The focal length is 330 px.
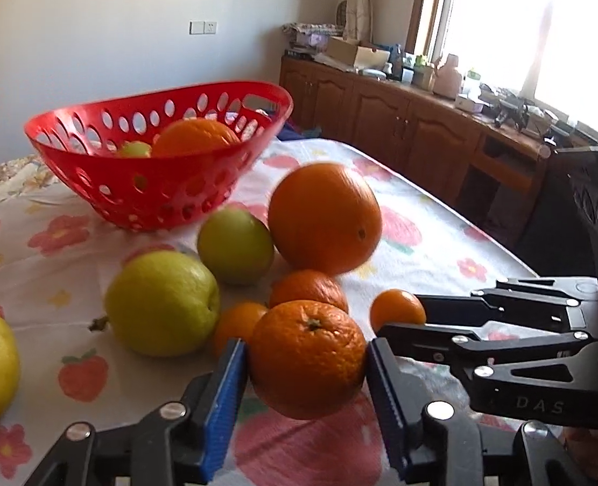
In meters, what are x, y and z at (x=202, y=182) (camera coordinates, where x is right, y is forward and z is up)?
(-0.069, 0.227, 0.044)

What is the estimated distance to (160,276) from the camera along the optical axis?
15.2cm

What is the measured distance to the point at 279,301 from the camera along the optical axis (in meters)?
0.18

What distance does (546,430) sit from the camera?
5.7 cm

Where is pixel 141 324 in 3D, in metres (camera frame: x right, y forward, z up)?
(-0.079, 0.148, -0.040)

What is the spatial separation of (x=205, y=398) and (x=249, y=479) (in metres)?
0.08

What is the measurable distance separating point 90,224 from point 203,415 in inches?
10.61

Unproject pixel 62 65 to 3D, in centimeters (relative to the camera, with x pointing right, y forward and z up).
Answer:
(-137.0, 133.9, 105.2)

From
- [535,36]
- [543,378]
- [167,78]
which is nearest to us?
[543,378]

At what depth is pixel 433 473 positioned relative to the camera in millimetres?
59

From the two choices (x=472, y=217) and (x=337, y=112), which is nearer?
(x=472, y=217)

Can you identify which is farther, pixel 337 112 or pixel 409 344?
pixel 337 112

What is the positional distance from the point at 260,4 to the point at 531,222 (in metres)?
2.05

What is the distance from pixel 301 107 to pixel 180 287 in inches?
84.38

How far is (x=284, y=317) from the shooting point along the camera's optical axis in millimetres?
112

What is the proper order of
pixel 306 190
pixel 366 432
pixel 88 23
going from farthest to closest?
pixel 88 23
pixel 306 190
pixel 366 432

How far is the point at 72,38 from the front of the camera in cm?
127.9

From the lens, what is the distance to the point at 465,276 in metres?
0.27

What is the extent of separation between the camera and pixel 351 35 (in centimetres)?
182.1

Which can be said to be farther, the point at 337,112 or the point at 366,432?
the point at 337,112

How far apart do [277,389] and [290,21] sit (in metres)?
2.44

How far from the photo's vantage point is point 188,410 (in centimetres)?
7.4

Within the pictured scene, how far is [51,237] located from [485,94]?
1.68 meters
